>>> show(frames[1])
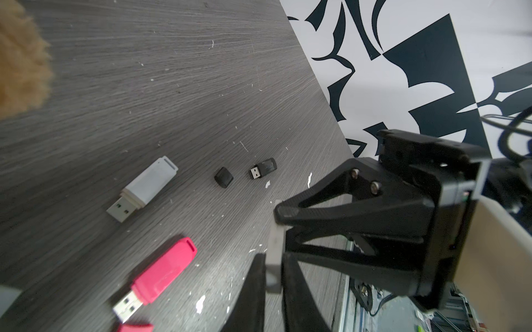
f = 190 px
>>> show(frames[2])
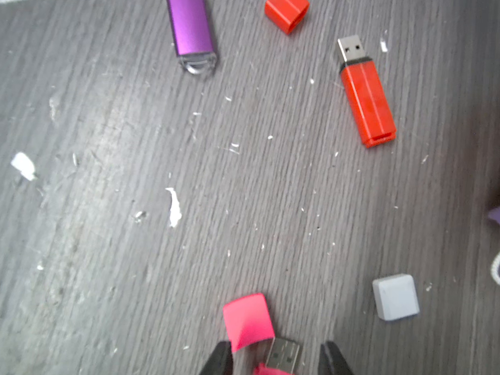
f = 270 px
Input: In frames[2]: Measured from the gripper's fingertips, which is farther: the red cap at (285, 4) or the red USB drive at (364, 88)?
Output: red cap
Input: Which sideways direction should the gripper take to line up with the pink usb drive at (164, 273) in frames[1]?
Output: left
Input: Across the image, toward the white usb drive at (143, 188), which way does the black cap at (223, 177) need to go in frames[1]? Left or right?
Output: left
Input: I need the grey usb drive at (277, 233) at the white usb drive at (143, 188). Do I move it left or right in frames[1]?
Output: left
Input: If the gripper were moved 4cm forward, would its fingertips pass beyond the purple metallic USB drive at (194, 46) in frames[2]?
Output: No
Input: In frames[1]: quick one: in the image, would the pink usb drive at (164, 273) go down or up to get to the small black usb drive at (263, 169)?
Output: up
